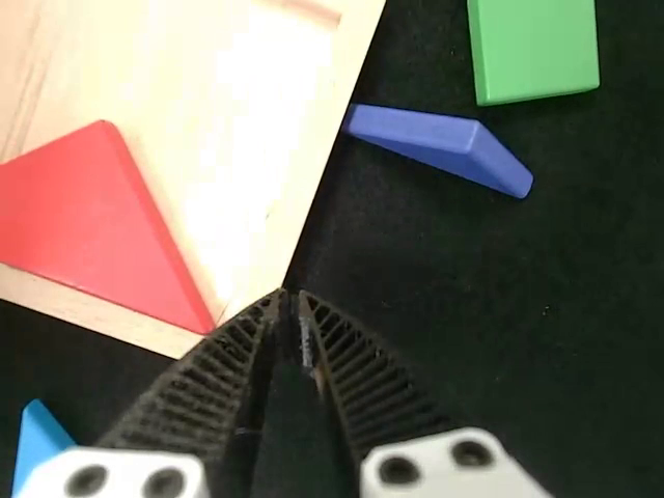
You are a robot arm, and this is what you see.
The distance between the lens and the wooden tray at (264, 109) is 15cm.
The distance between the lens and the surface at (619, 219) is 16cm.
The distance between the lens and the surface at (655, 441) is 17cm.
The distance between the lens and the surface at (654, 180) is 16cm.
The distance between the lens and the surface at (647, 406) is 17cm.
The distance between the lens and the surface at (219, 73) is 14cm.
